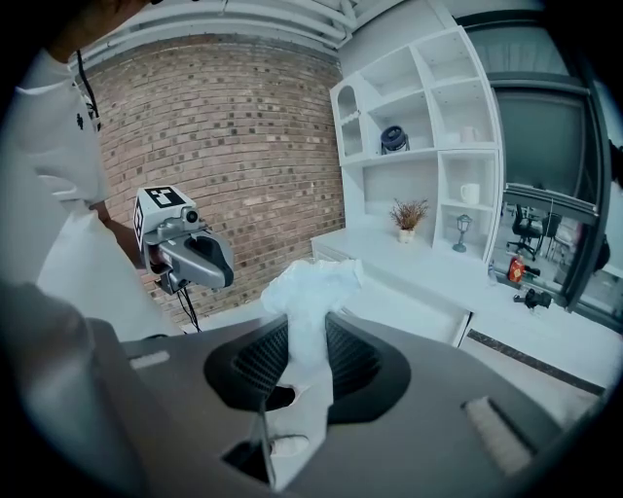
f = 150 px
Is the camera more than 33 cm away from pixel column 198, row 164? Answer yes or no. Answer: yes
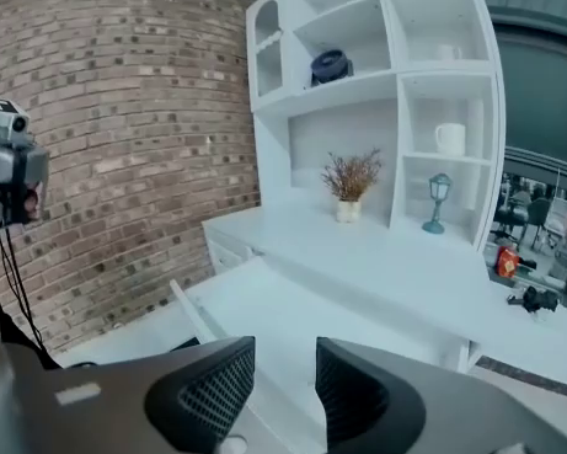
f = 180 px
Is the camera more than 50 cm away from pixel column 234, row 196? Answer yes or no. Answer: yes
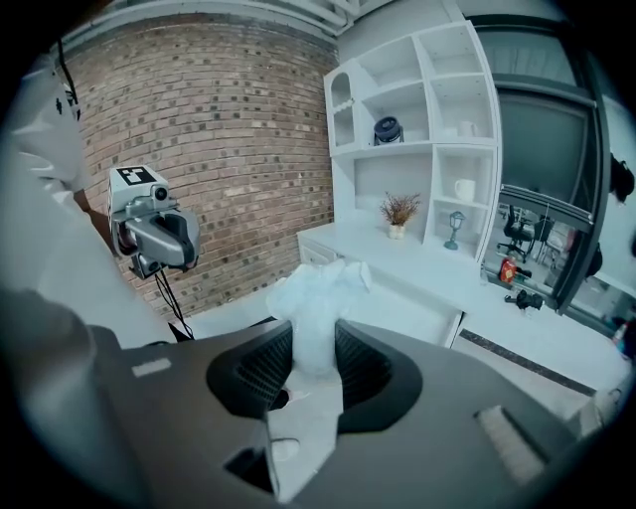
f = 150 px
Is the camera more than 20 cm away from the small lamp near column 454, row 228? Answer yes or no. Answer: yes
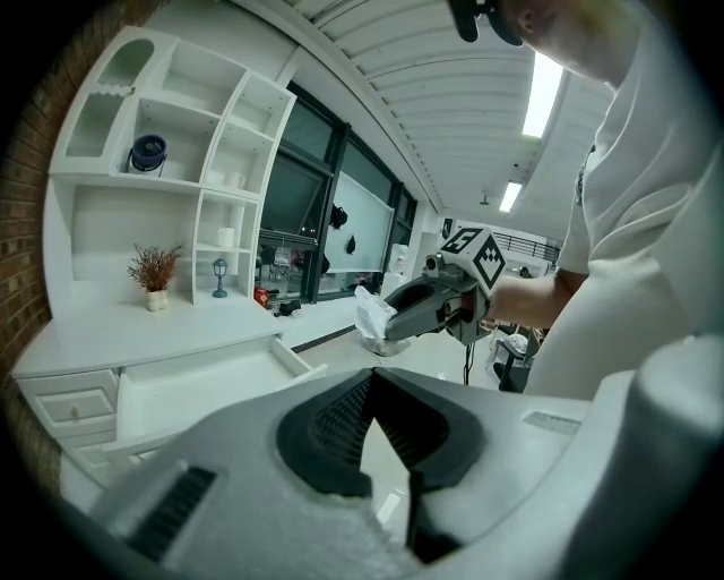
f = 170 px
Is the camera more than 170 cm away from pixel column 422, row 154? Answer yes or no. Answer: yes
